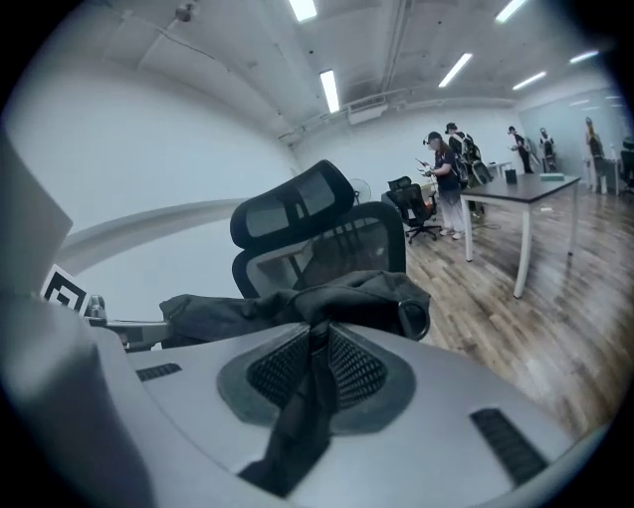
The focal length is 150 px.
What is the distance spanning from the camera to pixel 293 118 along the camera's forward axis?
2607mm

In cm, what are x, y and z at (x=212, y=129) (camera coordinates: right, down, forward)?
(-119.1, -140.2, 120.7)

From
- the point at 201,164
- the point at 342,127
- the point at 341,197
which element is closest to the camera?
the point at 341,197

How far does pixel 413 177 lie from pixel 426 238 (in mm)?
2116

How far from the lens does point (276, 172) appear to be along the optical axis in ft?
8.07

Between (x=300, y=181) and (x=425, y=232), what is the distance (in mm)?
2711

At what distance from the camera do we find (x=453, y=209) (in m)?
1.62

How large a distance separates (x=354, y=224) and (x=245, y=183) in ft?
5.80

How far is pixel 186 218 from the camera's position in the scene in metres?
1.00

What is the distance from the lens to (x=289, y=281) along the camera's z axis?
0.42 m

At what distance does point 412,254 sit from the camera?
1.86 meters

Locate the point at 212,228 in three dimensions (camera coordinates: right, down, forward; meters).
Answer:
(-0.971, -0.234, 1.230)

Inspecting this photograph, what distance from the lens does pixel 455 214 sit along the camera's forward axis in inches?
63.96

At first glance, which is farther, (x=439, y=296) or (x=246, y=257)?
(x=439, y=296)

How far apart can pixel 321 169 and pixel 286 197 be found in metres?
0.12

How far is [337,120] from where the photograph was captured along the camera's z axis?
3121mm

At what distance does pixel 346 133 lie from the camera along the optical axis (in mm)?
3214

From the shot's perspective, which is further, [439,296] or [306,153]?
[306,153]

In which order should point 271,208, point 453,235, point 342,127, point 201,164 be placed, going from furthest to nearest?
point 342,127 > point 453,235 > point 201,164 > point 271,208

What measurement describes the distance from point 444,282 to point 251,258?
1.61 meters

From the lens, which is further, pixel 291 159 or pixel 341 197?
pixel 291 159

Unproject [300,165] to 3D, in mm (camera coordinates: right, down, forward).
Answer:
(-474, -2443, 3807)

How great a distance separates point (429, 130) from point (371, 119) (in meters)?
1.53
